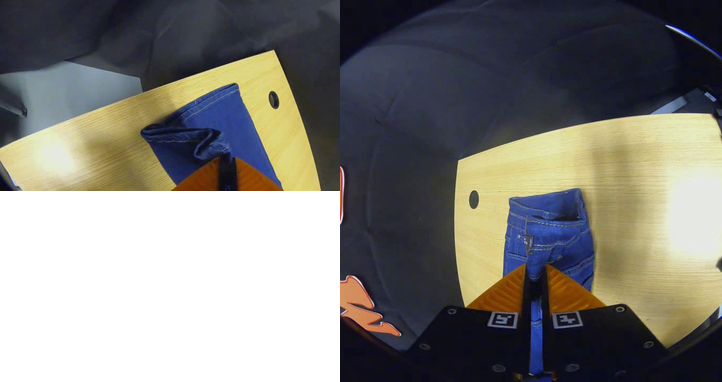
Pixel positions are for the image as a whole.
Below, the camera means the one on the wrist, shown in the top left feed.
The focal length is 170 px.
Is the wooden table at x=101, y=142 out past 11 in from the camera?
no
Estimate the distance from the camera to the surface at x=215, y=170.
4.3 in
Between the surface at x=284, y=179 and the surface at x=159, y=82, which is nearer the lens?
the surface at x=284, y=179
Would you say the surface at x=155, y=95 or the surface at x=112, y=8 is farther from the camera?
the surface at x=112, y=8
